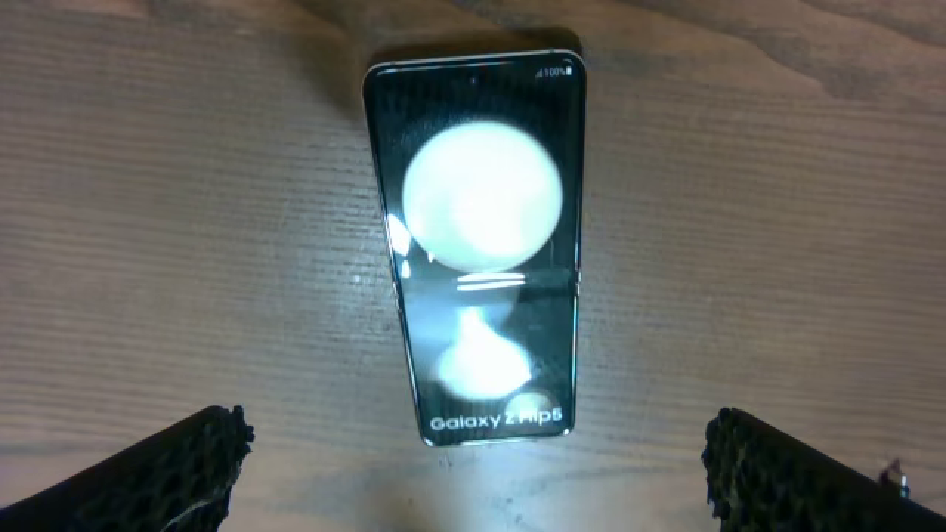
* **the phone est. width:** 2.7 inches
